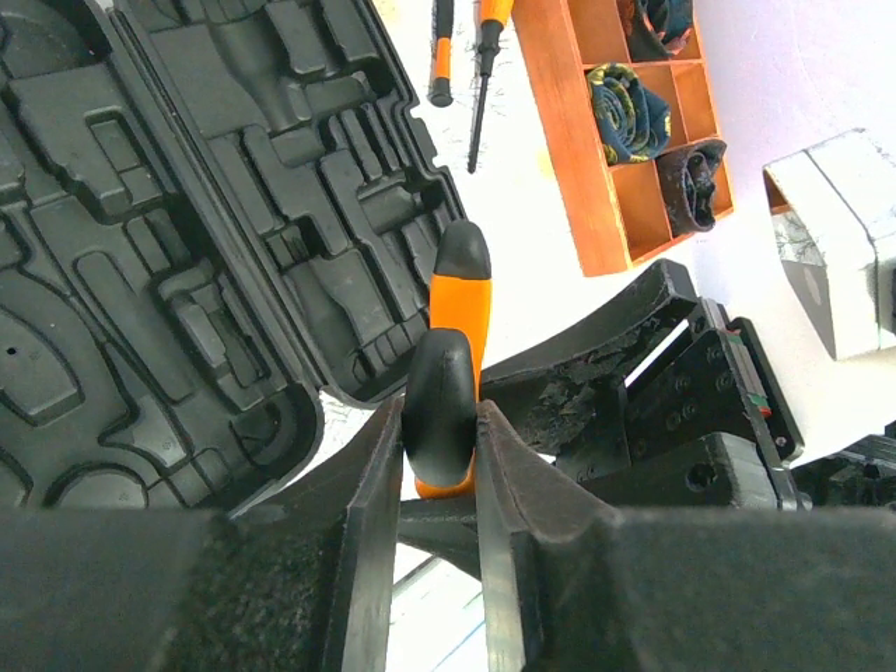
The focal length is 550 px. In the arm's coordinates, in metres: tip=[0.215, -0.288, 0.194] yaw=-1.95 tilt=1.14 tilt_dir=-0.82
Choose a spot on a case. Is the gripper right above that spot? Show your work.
Case: pixel (228, 209)
Going straight down, the gripper lands at: (215, 401)
Error right in the image ≈ -0.004 m
Error up in the image ≈ 0.093 m
Image right, in the arm's axes = (cos(yaw), sin(yaw)) = (cos(-1.95), sin(-1.95)) = (-0.370, -0.929)
Image up, in the arm's axes = (-sin(yaw), cos(yaw)) = (0.929, -0.370)
Move = error right × image right + error up × image up = -0.004 × (-0.370, -0.929) + 0.093 × (0.929, -0.370) = (0.088, -0.031) m
Target = tip + move = (0.215, -0.288) + (0.088, -0.031) = (0.303, -0.319) m
Distance to move = √(0.088² + (-0.031)²) = 0.093 m
Lined up (within 0.02 m)? 0.093 ≥ 0.02, so no
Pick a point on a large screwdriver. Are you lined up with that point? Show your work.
Large screwdriver: pixel (490, 48)
Going straight down, the gripper lands at: (215, 401)
Error right in the image ≈ 0.196 m
Error up in the image ≈ 0.273 m
Image right, in the arm's axes = (cos(yaw), sin(yaw)) = (cos(-1.95), sin(-1.95)) = (-0.370, -0.929)
Image up, in the arm's axes = (-sin(yaw), cos(yaw)) = (0.929, -0.370)
Move = error right × image right + error up × image up = 0.196 × (-0.370, -0.929) + 0.273 × (0.929, -0.370) = (0.181, -0.283) m
Target = tip + move = (0.215, -0.288) + (0.181, -0.283) = (0.396, -0.571) m
Distance to move = √(0.181² + (-0.283)²) = 0.336 m
Lined up (within 0.02 m)? 0.336 ≥ 0.02, so no
